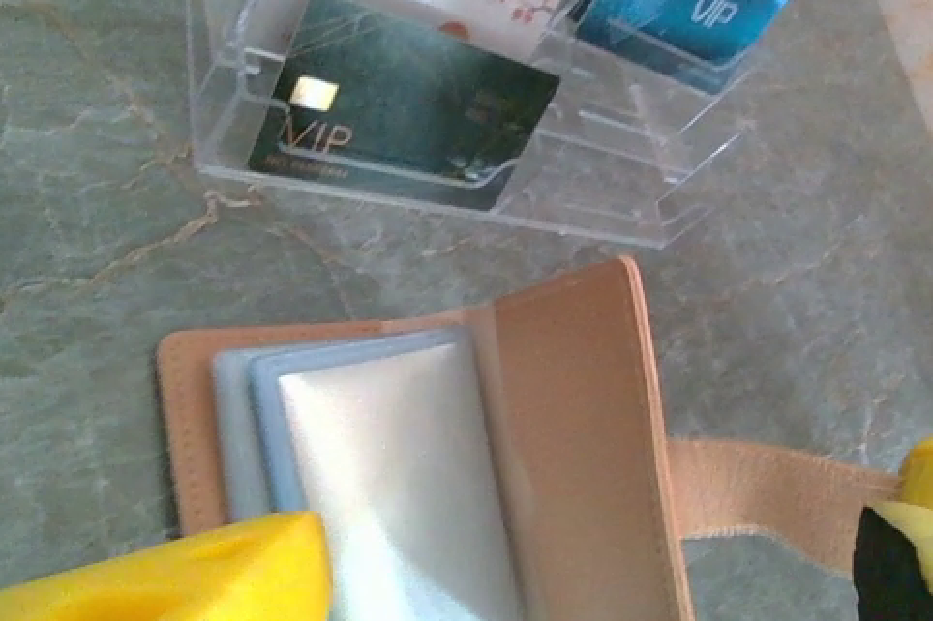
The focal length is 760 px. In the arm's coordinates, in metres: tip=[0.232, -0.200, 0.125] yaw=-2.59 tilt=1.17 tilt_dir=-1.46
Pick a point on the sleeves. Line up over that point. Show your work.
Sleeves: pixel (386, 517)
Spot straight below the gripper: (217, 618)
Offset right in the picture ≈ 0.027 m
Offset up in the picture ≈ 0.022 m
Picture right, in the arm's axes = (cos(yaw), sin(yaw)) = (cos(-2.59), sin(-2.59)) = (-0.852, -0.524)
Picture up, in the arm's axes = (-sin(yaw), cos(yaw)) = (0.524, -0.852)
Move = offset right × picture right + offset up × picture up = 0.027 × (-0.852, -0.524) + 0.022 × (0.524, -0.852) = (-0.011, -0.033) m
Target = tip + move = (0.232, -0.200) + (-0.011, -0.033) = (0.221, -0.233) m
Length of the move = √((-0.011)² + (-0.033)²) = 0.035 m
Already lined up (within 0.02 m)? 0.035 ≥ 0.02, so no
